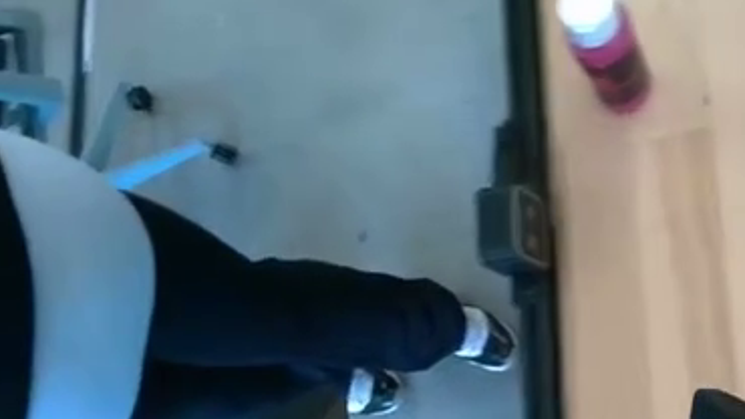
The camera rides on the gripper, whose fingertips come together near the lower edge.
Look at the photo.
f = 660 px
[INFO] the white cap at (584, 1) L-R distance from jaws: 4.8 cm right
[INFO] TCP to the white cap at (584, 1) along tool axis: 25.3 cm
